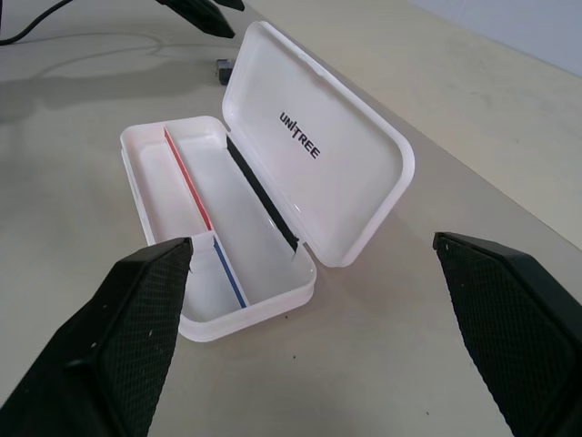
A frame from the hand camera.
Does the surface at (285, 52) lie farther from the camera than the surface at (136, 259)? True or false?
True

Which one is closer to the lens, the surface at (474, 330) or the surface at (290, 280), in this image?
surface at (474, 330)

Need depth of the surface at (271, 192) from the camera. In millimeters, please. Leave out the unit.
270

How far away from the viewer does the surface at (502, 364) sit in millimeters? Leave out the unit.
71

